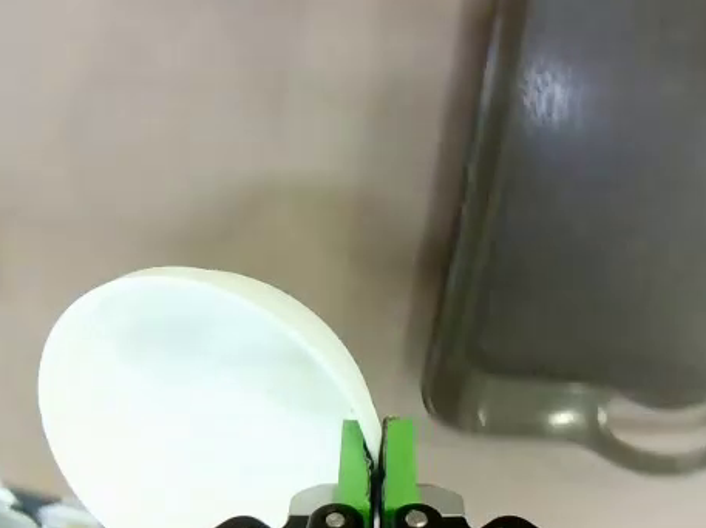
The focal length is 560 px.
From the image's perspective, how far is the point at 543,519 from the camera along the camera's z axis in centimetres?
30.8

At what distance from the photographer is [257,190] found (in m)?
0.23

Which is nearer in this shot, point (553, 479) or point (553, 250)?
point (553, 250)

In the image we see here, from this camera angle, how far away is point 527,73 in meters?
0.21

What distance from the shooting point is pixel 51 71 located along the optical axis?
0.692 ft

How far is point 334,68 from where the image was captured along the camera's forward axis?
211 millimetres

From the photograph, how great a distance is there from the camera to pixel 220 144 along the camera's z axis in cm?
22.4

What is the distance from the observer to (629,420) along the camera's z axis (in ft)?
0.88

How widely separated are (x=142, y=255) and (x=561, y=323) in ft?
0.65

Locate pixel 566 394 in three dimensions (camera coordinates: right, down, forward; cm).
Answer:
(10.8, 6.5, 26.3)

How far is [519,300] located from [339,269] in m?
0.08

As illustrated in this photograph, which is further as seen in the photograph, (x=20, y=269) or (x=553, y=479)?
(x=553, y=479)

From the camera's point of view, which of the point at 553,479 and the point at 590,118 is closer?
the point at 590,118

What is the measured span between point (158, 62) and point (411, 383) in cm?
18.7

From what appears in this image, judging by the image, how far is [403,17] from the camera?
20.2 cm

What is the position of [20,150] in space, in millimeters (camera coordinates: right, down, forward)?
(-154, -55, 225)

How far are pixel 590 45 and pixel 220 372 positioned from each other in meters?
0.19
